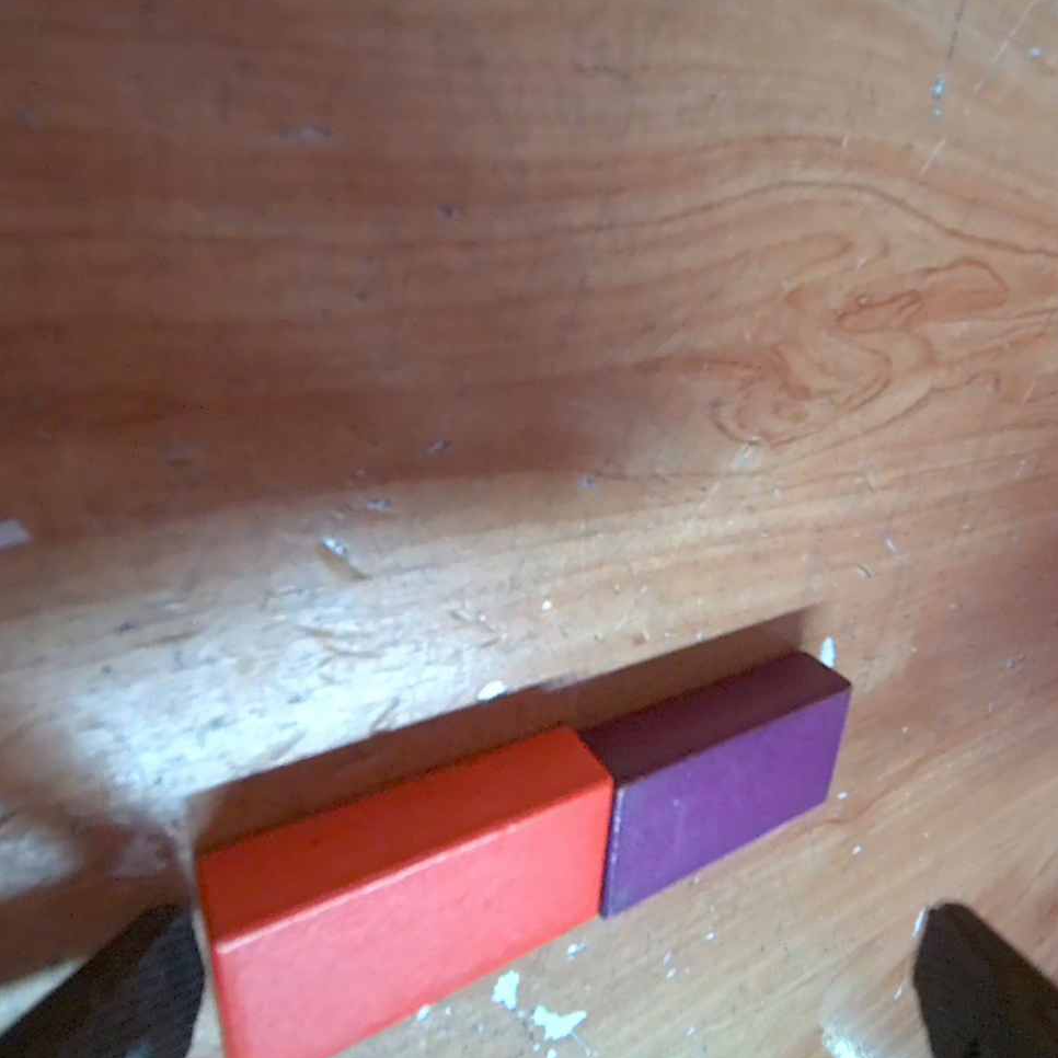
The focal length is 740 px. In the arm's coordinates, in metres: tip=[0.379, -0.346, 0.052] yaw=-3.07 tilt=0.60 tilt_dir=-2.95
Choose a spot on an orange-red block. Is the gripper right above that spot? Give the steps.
Orange-red block: pixel (378, 904)
Spot straight below the gripper: (488, 854)
Gap right in the image ≈ -0.017 m
Gap up in the image ≈ 0.000 m
Image right, in the arm's axes = (cos(yaw), sin(yaw)) = (cos(-3.07), sin(-3.07)) = (-0.997, -0.072)
Image up, in the arm's axes = (-sin(yaw), cos(yaw)) = (0.072, -0.997)
Move = gap right × image right + gap up × image up = -0.017 × (-0.997, -0.072) + 0.000 × (0.072, -0.997) = (0.017, 0.001) m
New position = tip + move = (0.379, -0.346) + (0.017, 0.001) = (0.396, -0.345) m
Length of the move = √(0.017² + 0.001²) = 0.017 m
Lined up (within 0.02 m)? 0.017 < 0.02, so yes
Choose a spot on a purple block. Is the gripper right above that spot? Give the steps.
Purple block: pixel (721, 761)
Spot straight below the gripper: (488, 854)
Gap right in the image ≈ 0.046 m
Gap up in the image ≈ -0.004 m
Image right, in the arm's axes = (cos(yaw), sin(yaw)) = (cos(-3.07), sin(-3.07)) = (-0.997, -0.072)
Image up, in the arm's axes = (-sin(yaw), cos(yaw)) = (0.072, -0.997)
Move = gap right × image right + gap up × image up = 0.046 × (-0.997, -0.072) + (-0.004) × (0.072, -0.997) = (-0.046, 0.001) m
New position = tip + move = (0.379, -0.346) + (-0.046, 0.001) = (0.333, -0.345) m
Length of the move = √((-0.046)² + 0.001²) = 0.046 m
Lined up (within 0.02 m)? 0.046 ≥ 0.02, so no
